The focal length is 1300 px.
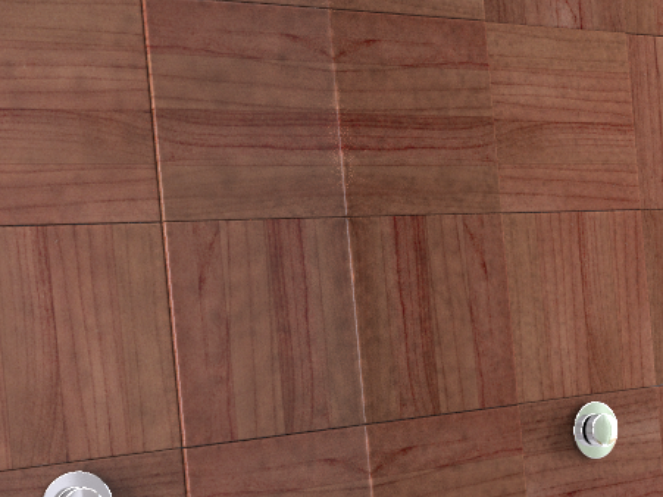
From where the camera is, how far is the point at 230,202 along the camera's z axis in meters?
1.91

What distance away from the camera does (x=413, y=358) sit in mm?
1856

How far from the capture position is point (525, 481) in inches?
64.4

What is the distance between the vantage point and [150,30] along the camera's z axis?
6.17ft

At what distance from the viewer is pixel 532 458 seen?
5.32 ft

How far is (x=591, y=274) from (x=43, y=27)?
0.82 meters

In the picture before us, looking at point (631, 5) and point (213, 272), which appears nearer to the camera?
point (631, 5)

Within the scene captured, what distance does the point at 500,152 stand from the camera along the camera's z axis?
1.66m

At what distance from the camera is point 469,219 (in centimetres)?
172

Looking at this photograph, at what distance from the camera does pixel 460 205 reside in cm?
174

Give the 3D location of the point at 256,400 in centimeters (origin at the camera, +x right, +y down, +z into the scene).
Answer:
(-11, 22, 190)

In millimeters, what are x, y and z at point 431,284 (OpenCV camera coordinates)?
(139, 50, 1809)

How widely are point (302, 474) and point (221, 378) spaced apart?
0.63ft

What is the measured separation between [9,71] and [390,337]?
63cm

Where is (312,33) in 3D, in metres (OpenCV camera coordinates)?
(-0.03, -0.32, 2.01)

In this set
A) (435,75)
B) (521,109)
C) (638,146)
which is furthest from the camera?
(435,75)

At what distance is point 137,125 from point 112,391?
0.37 metres

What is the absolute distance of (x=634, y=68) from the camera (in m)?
1.44

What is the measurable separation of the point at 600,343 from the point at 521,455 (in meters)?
0.22

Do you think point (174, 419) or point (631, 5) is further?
point (174, 419)

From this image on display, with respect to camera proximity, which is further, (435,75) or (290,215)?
(290,215)

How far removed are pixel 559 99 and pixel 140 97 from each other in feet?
2.04

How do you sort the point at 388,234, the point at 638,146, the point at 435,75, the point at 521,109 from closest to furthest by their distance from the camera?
the point at 638,146 → the point at 521,109 → the point at 435,75 → the point at 388,234
